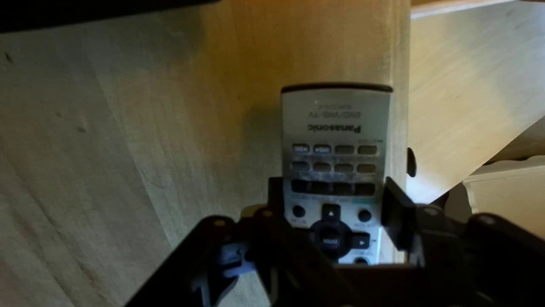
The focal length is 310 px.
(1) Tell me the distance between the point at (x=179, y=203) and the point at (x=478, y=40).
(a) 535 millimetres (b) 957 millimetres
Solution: a
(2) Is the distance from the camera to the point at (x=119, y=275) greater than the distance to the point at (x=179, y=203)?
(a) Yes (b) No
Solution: a
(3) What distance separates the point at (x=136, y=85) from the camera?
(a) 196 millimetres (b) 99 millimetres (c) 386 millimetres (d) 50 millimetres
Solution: a
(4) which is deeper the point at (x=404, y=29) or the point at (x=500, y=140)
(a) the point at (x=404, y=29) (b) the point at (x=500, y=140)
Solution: b
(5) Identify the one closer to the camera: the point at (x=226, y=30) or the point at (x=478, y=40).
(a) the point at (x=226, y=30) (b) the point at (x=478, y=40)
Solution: a
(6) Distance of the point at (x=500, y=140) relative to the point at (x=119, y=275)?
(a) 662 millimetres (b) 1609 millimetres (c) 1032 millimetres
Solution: a
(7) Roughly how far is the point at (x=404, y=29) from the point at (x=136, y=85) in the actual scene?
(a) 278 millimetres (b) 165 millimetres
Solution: b
